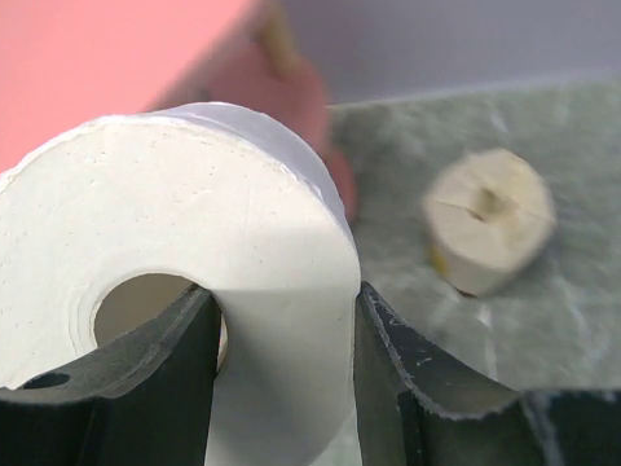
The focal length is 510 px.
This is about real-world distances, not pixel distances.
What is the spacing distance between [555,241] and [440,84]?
0.24m

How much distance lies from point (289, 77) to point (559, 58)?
0.34 meters

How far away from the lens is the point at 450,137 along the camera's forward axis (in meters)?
0.63

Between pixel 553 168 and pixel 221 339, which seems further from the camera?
pixel 553 168

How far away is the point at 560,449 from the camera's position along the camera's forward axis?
3.1cm

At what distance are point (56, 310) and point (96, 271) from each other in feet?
0.05

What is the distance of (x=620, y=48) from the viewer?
57.1 centimetres

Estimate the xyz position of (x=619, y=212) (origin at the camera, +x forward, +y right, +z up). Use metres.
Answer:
(0.550, 0.338, 0.022)

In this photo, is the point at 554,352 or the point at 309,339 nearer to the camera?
the point at 309,339

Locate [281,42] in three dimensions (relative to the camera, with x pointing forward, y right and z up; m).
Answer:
(0.437, -0.025, 0.165)

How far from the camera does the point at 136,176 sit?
0.393 feet

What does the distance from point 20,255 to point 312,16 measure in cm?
48.2

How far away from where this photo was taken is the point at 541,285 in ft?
1.77

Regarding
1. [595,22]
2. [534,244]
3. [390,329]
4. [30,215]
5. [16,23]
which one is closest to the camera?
[390,329]

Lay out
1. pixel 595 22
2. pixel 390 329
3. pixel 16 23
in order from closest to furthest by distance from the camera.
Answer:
1. pixel 390 329
2. pixel 16 23
3. pixel 595 22

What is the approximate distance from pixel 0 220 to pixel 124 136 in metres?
0.04

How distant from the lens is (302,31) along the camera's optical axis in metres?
0.56

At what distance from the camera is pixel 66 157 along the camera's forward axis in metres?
0.12

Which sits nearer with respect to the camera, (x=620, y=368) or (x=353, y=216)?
(x=620, y=368)

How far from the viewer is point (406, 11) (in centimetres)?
52.8

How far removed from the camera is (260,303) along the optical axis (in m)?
0.13

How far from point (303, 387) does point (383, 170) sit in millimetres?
517

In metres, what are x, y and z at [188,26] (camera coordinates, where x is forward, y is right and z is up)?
(0.288, -0.070, 0.118)
